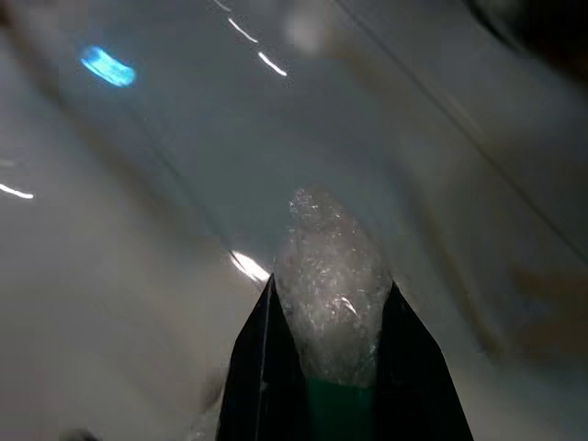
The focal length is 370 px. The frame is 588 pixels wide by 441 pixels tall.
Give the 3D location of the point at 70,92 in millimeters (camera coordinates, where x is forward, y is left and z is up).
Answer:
(905, 545, 302)

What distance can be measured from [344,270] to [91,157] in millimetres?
942

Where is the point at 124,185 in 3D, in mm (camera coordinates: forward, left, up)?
(864, 394, 72)

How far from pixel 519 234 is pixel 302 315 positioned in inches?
37.01

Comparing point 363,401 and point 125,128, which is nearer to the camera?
point 363,401

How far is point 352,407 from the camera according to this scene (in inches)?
2.67

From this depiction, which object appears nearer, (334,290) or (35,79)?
(334,290)

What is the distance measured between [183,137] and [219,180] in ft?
0.461

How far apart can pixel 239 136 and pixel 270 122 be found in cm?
8.3

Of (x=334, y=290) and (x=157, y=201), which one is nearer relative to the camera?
(x=334, y=290)

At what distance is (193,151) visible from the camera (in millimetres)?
882

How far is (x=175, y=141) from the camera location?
886 mm

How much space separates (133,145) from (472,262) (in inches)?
32.80

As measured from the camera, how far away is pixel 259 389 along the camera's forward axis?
0.065m

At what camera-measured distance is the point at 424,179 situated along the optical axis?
875 mm

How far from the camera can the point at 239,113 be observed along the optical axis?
2.967ft

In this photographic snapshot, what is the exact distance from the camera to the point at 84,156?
0.874m

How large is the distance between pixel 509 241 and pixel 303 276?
0.919 meters

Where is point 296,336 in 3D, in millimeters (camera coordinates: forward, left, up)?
(76, 0, -24)

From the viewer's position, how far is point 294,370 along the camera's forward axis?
0.230 feet

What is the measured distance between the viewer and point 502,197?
0.876 m
